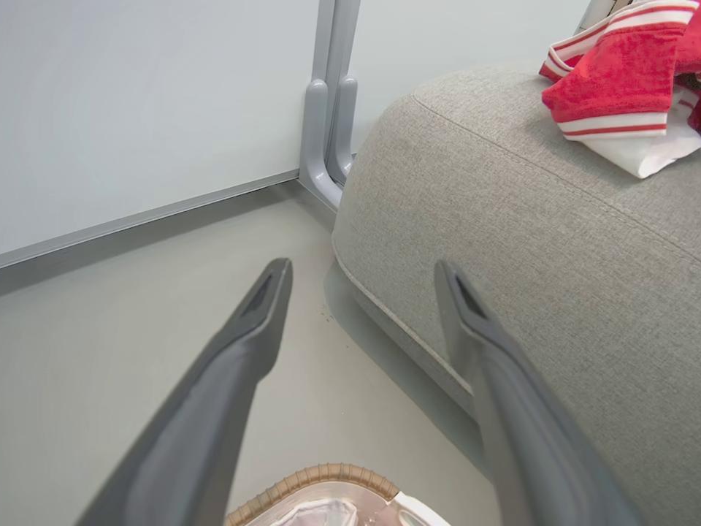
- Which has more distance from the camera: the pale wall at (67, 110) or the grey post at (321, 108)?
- The grey post
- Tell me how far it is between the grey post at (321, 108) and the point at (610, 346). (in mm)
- 500 millimeters
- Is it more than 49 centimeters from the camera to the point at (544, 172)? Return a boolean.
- False
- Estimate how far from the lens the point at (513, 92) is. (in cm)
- 31.2 centimeters
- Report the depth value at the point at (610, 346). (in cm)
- 24.0 centimeters
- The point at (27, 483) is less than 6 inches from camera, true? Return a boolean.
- False
